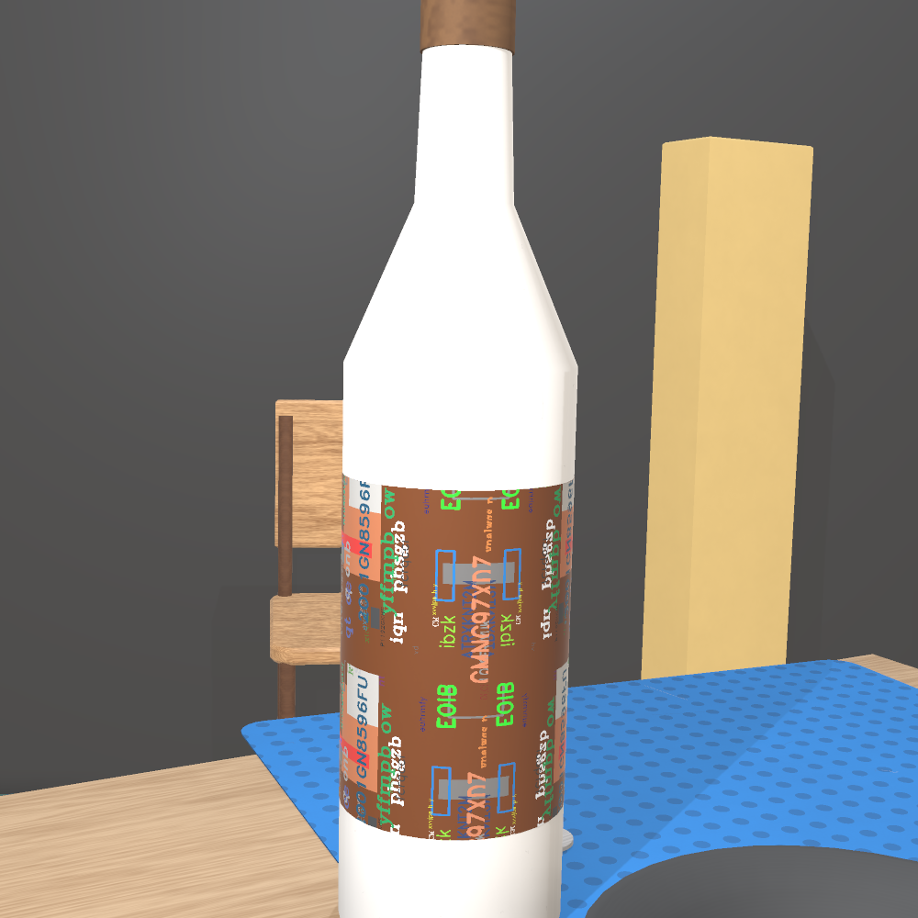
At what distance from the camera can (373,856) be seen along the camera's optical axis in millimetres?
421

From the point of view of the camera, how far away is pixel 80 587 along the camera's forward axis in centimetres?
274.4

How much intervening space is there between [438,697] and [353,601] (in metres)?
0.041

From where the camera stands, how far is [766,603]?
271.1 centimetres

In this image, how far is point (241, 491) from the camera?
2.766m

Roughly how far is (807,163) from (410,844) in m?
2.424

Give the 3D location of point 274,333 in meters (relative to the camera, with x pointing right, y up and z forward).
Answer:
(-0.381, 0.260, 2.733)

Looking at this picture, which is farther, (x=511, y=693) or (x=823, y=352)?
(x=823, y=352)

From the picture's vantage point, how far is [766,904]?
0.437 m

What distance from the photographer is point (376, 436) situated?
1.325ft

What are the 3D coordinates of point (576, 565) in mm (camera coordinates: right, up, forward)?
(256, -232, 2889)

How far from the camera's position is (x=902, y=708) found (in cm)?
68.3

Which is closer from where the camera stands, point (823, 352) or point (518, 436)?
point (518, 436)

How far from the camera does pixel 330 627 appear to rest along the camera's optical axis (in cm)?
239.4

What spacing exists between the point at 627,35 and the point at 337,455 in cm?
106.9

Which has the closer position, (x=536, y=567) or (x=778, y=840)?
(x=536, y=567)

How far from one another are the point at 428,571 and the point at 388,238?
7.860 ft

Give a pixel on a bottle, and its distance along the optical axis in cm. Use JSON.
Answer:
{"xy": [457, 525], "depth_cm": 39.8}
